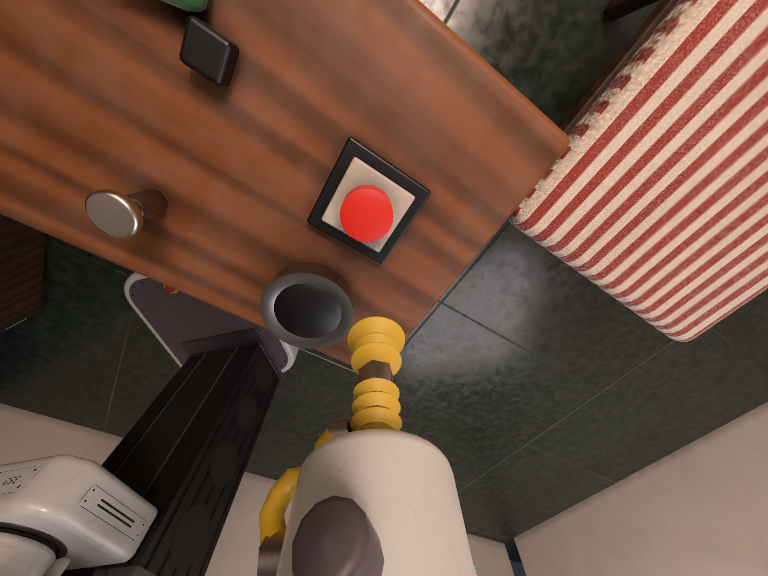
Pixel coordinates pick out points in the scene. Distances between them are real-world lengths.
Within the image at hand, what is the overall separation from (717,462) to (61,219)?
3.137 metres

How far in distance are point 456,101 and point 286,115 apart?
16.5 centimetres

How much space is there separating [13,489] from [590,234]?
1195 mm

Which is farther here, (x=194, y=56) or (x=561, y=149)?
(x=561, y=149)

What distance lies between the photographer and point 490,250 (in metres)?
1.213

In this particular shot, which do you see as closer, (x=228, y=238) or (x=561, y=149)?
(x=561, y=149)

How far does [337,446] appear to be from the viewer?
0.064 m

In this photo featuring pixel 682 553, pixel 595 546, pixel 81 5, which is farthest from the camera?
pixel 595 546

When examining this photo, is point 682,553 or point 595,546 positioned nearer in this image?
point 682,553

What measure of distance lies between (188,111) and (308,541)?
356 mm

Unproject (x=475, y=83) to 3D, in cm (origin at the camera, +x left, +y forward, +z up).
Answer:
(-8.6, 26.6, 19.2)

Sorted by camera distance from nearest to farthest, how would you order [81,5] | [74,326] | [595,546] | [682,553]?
[81,5], [74,326], [682,553], [595,546]

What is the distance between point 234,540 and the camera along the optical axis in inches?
66.89

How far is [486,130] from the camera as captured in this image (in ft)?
0.935

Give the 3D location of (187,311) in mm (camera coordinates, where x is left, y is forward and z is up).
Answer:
(715, 1033, -86)

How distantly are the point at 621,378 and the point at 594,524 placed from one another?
1448 mm

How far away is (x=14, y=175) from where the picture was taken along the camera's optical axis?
0.296 m

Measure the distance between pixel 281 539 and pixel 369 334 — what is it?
0.064 meters

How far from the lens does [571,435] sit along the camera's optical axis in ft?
6.153

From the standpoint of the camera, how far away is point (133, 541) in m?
0.552

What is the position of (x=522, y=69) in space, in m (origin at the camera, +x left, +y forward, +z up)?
(-0.443, 0.908, 0.699)

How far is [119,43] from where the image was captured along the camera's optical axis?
0.807ft

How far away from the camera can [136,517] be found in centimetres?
56.5
